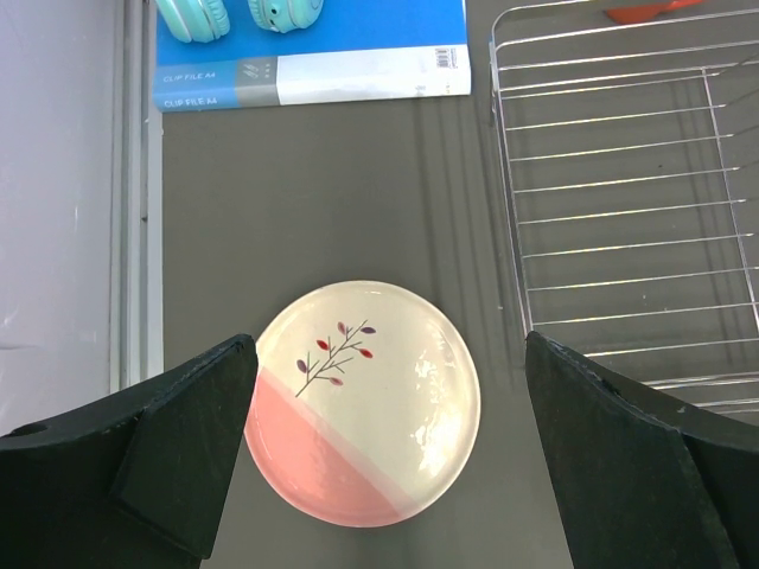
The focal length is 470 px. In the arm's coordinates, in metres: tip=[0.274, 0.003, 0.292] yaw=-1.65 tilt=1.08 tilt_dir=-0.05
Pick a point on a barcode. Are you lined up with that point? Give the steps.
Barcode: pixel (446, 56)
Going straight down, the gripper lands at: (405, 369)
Offset right in the picture ≈ 0.042 m
Offset up in the picture ≈ 0.301 m
Picture right, in the arm's axes = (cos(yaw), sin(yaw)) = (cos(-1.65), sin(-1.65)) = (-0.079, -0.997)
Picture up, in the arm's axes = (-sin(yaw), cos(yaw)) = (0.997, -0.079)
Move = offset right · picture right + offset up · picture up = 0.042 · (-0.079, -0.997) + 0.301 · (0.997, -0.079) = (0.297, -0.066) m
Target = tip + move = (0.274, 0.003) + (0.297, -0.066) = (0.571, -0.063) m
Distance to move = √(0.297² + (-0.066)²) = 0.304 m
Lined up (within 0.02 m)? 0.304 ≥ 0.02, so no
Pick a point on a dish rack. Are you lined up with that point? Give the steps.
Dish rack: pixel (629, 123)
Going straight down, the gripper lands at: (405, 369)
Offset right in the picture ≈ 0.217 m
Offset up in the picture ≈ 0.233 m
Picture right, in the arm's axes = (cos(yaw), sin(yaw)) = (cos(-1.65), sin(-1.65)) = (-0.079, -0.997)
Picture up, in the arm's axes = (-sin(yaw), cos(yaw)) = (0.997, -0.079)
Move = offset right · picture right + offset up · picture up = 0.217 · (-0.079, -0.997) + 0.233 · (0.997, -0.079) = (0.215, -0.235) m
Target = tip + move = (0.274, 0.003) + (0.215, -0.235) = (0.489, -0.232) m
Distance to move = √(0.215² + (-0.235)²) = 0.319 m
Lined up (within 0.02 m)? 0.319 ≥ 0.02, so no
